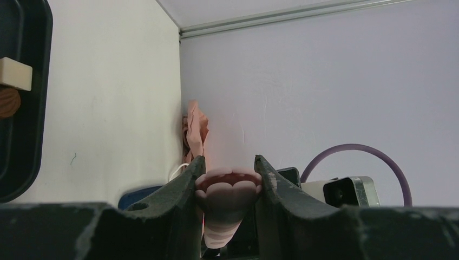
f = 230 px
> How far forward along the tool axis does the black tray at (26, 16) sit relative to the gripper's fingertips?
7.5 in
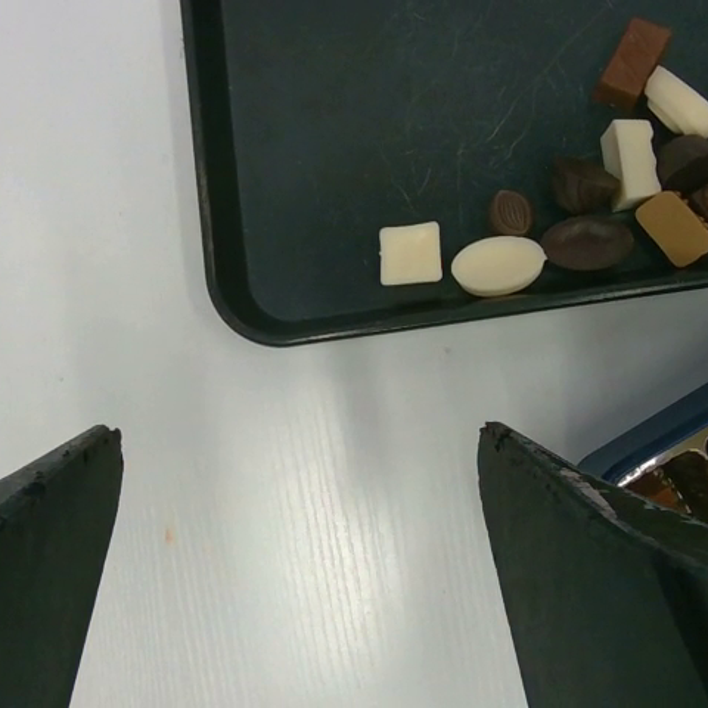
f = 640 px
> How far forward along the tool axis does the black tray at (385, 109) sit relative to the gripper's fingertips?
8.5 in
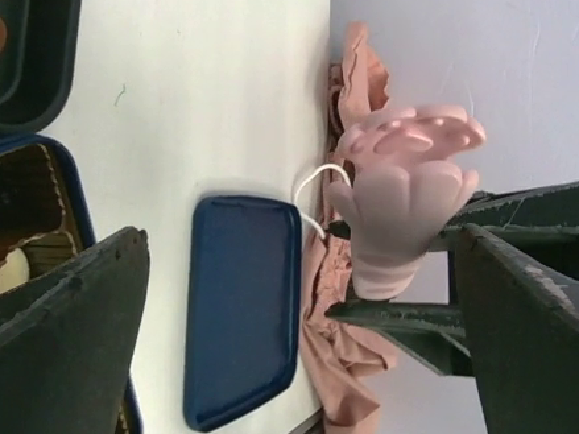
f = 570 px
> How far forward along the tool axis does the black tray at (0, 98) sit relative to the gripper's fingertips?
5.2 in
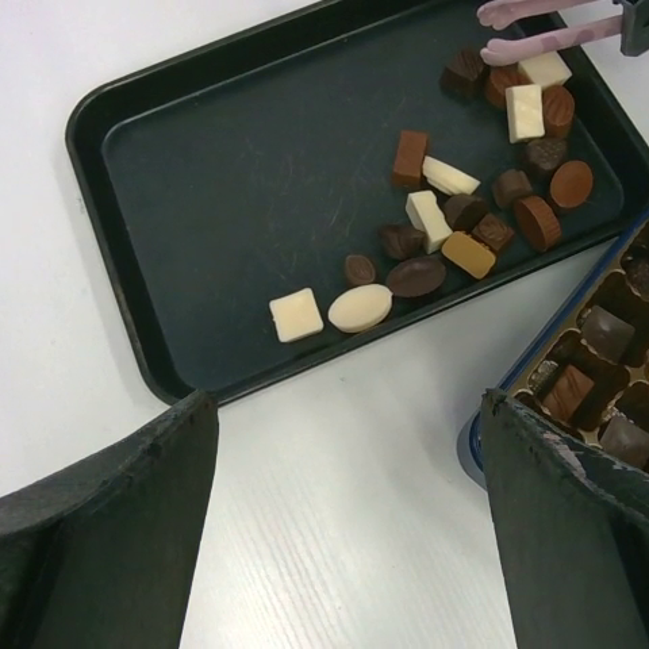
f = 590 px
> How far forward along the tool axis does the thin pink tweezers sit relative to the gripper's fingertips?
11.5 in
